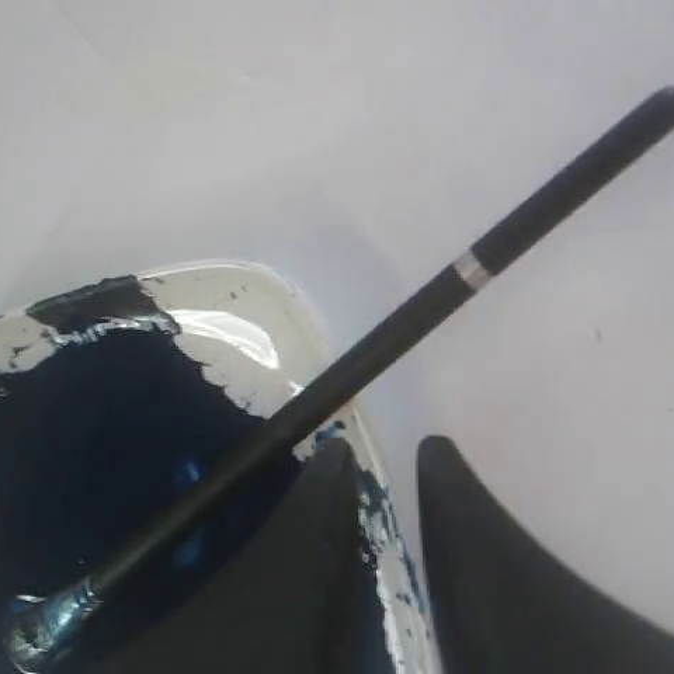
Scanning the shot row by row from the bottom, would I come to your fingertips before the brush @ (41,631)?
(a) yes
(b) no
b
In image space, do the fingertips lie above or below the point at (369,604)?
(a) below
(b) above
b
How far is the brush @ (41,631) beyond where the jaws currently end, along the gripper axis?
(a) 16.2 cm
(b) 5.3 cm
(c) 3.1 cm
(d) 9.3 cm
d
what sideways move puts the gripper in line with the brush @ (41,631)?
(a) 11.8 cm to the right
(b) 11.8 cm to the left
b
